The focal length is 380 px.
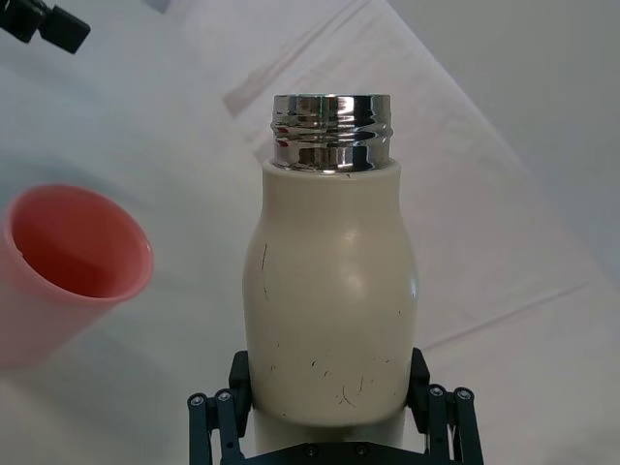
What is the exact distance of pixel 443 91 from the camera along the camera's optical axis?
1.835 feet

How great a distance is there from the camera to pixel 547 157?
685mm

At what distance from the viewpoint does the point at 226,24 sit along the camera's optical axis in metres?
0.748

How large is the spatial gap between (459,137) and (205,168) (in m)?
0.356

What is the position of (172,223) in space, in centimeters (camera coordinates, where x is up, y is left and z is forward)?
(1.5, 13.6, 37.1)

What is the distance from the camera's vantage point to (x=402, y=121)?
583mm

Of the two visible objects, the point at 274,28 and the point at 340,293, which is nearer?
the point at 340,293

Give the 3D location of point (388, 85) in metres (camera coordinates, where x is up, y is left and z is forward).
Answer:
(0.239, -0.118, 0.595)

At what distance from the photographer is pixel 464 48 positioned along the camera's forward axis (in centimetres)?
73.9

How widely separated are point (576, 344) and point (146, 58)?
0.695 m

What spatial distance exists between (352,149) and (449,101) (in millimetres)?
508

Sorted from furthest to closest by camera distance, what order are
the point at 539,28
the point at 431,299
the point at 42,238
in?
the point at 539,28 → the point at 431,299 → the point at 42,238

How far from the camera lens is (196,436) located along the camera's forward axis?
0.441 ft

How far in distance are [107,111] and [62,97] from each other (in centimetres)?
4.5

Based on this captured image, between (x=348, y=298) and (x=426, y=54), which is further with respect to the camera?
(x=426, y=54)

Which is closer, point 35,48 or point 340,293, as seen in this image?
point 340,293

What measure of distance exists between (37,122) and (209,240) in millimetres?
178

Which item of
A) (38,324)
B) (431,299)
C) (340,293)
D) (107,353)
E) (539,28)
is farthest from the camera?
(539,28)

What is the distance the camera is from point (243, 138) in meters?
0.655

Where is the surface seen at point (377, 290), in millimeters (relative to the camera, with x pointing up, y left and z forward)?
(-17, -21, 124)

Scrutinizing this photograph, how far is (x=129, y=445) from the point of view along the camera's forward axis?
0.219m

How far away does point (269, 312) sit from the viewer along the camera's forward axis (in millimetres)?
129

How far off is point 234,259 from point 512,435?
43.1 cm
